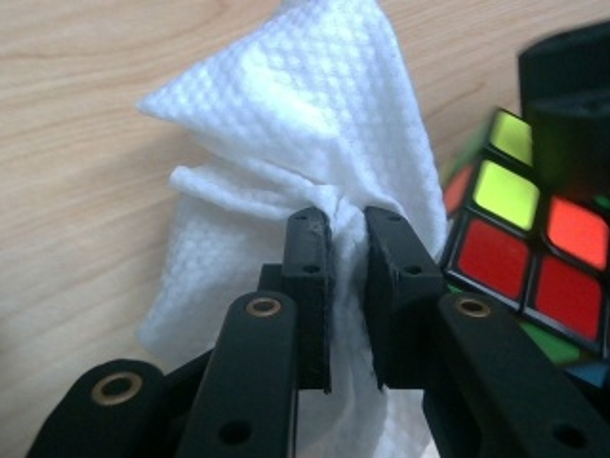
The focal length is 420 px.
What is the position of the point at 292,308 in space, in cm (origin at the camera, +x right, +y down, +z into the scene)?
(-0.2, 1.2, 6.2)

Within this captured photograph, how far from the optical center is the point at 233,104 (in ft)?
0.291

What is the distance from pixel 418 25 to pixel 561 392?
21.0 cm

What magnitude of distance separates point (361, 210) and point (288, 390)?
4.9 cm

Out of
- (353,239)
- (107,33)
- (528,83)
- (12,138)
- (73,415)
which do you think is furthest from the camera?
(107,33)

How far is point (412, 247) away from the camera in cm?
7.6

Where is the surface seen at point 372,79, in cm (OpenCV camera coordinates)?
(1.5, -3.3, 9.0)

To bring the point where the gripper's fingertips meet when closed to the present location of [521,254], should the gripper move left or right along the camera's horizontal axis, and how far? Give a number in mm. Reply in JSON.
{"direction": "right", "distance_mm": 39}

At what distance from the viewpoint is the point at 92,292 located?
12.5cm

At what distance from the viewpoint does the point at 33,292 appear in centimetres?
12.1

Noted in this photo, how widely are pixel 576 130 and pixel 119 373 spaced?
3.84 inches

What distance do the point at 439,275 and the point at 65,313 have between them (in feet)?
0.352

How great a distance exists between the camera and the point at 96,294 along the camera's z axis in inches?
4.90

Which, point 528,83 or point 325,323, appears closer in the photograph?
point 325,323

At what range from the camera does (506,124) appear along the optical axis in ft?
0.362

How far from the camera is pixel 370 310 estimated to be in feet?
0.268

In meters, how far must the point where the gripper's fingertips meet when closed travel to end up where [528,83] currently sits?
0.072

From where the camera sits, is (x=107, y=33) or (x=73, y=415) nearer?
(x=73, y=415)

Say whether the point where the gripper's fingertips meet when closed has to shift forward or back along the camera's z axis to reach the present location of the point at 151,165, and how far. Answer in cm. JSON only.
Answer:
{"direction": "forward", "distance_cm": 3.4}

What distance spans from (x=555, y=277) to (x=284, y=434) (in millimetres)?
74

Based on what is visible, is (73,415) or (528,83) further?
(528,83)

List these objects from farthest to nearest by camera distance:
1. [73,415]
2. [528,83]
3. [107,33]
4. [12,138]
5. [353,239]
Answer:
[107,33]
[12,138]
[528,83]
[353,239]
[73,415]

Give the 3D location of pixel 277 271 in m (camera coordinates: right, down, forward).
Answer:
(-0.005, 0.008, 0.074)

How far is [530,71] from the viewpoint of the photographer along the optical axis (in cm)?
11.3

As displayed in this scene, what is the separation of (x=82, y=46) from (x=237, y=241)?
12.4 cm

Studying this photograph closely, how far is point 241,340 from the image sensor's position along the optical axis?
0.189 ft

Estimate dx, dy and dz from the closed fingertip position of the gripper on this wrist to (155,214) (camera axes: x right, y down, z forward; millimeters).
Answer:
(-60, -12, 26)
